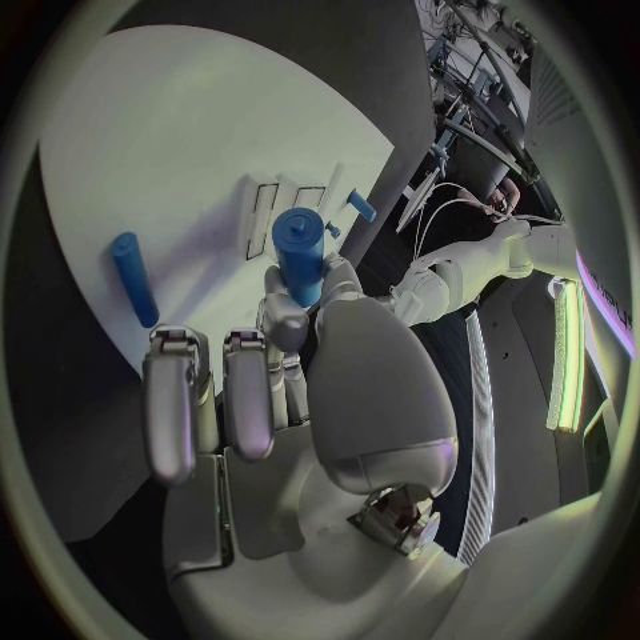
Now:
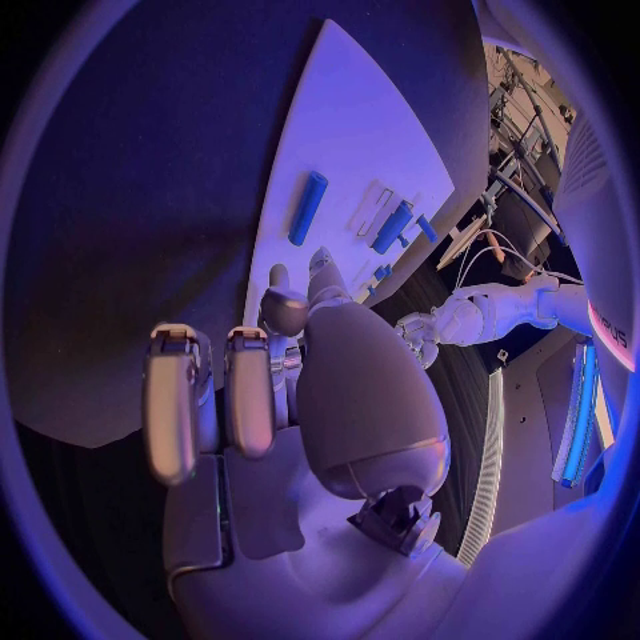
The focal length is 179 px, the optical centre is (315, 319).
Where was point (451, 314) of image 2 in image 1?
[410, 293]
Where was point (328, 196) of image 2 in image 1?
[171, 242]
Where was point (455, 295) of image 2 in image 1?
[413, 268]
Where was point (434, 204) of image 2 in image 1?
[370, 172]
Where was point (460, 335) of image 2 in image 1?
[425, 314]
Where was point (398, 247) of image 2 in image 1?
[332, 236]
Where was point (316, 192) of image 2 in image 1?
[125, 269]
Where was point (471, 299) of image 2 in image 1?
[433, 268]
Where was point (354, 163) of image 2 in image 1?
[185, 179]
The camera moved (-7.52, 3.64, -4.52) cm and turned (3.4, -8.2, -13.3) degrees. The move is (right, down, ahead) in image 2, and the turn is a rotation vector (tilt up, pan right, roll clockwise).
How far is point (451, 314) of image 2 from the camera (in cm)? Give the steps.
Same point in image 1: (410, 293)
Lens distortion: too large to triangulate
Estimated depth ≈ 33.8 cm
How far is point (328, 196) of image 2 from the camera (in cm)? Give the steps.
Same point in image 1: (171, 242)
Lens distortion: too large to triangulate
Estimated depth ≈ 14.1 cm
